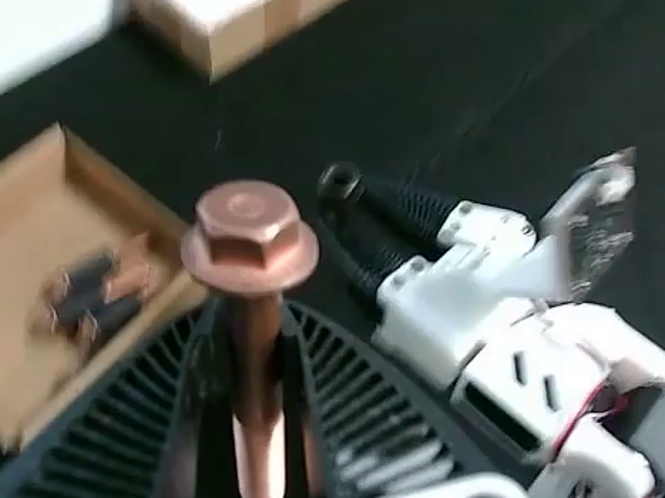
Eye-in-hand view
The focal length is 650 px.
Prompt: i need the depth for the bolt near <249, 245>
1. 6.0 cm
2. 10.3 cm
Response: 2

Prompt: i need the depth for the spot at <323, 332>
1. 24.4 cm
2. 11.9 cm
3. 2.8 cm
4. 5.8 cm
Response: 2

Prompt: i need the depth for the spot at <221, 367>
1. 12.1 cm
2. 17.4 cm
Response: 1

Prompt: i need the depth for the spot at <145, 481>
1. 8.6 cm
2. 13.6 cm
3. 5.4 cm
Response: 1

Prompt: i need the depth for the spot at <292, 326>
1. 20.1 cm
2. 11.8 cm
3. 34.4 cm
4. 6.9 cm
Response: 2

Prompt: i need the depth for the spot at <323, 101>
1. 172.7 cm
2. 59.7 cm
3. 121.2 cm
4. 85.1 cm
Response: 2

